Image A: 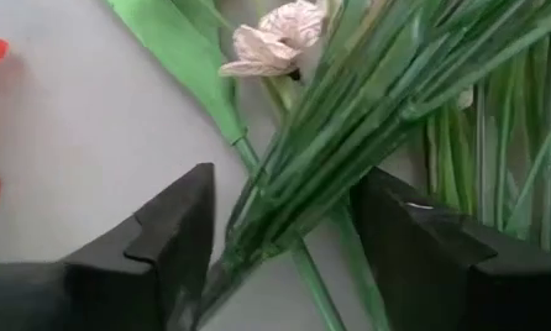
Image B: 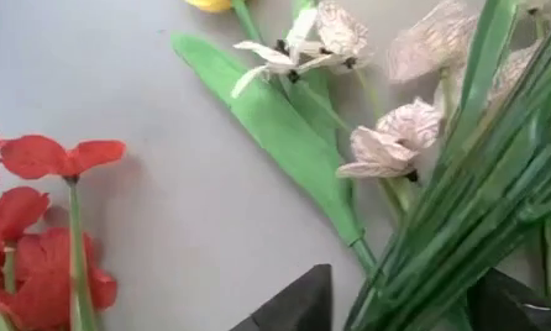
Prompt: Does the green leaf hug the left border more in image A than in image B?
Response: yes

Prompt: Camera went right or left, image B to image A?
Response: right

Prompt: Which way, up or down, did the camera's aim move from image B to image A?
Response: down

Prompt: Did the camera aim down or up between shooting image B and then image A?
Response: down

